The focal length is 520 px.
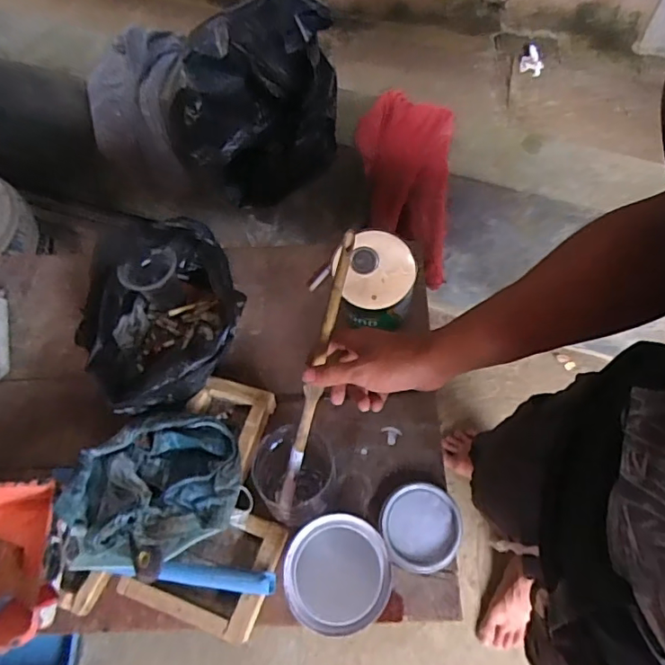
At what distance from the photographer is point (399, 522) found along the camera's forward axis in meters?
0.635

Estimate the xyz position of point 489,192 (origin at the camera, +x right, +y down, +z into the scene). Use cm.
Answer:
(24.6, -21.9, 79.2)

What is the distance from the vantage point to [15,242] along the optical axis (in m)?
1.087

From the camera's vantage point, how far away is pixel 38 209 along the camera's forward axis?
4.784 feet

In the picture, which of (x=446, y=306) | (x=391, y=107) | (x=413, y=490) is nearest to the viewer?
(x=413, y=490)

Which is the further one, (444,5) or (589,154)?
(444,5)

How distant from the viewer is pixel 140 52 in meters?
0.862

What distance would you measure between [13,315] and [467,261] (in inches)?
30.17

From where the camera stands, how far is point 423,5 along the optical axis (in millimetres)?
1997

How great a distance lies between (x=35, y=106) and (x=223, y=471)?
89.5 cm

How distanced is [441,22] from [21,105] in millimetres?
1661

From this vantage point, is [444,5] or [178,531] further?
[444,5]

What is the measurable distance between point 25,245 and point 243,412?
0.706 m

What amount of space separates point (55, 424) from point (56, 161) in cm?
80.8

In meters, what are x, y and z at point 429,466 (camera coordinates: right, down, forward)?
(0.124, 0.169, 0.670)

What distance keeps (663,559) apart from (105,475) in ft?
1.794

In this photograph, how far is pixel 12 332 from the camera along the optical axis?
0.753m

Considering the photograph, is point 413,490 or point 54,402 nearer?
point 413,490

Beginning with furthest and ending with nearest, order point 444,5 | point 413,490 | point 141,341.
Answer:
point 444,5
point 141,341
point 413,490

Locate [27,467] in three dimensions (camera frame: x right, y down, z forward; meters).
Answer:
(-0.382, 0.168, 0.700)

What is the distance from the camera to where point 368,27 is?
7.049ft

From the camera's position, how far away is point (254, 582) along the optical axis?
1.911 feet

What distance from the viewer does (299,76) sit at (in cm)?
70.2
